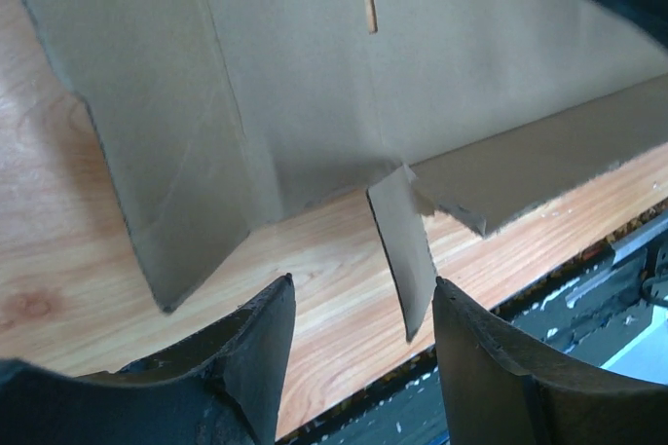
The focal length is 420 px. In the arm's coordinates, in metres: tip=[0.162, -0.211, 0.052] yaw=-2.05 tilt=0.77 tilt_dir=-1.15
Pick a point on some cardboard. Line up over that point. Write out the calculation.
Cardboard: at (264, 107)
Spot straight below the gripper: (310, 248)
Error right in the picture ≈ -0.019 m
Error up in the picture ≈ 0.060 m
Picture right, in the arm's axes = (cos(yaw), sin(yaw)) = (cos(-2.05), sin(-2.05)) = (-0.461, -0.887)
Picture up, in the arm's axes = (-sin(yaw), cos(yaw)) = (0.887, -0.461)
Move = error right × picture right + error up × picture up = -0.019 × (-0.461, -0.887) + 0.060 × (0.887, -0.461) = (0.062, -0.011) m
Goal = tip + move = (0.162, -0.211) + (0.062, -0.011) = (0.224, -0.222) m
Distance to move = √(0.062² + (-0.011)²) = 0.063 m
Lined up before moving (within 0.02 m)? 0.063 ≥ 0.02, so no
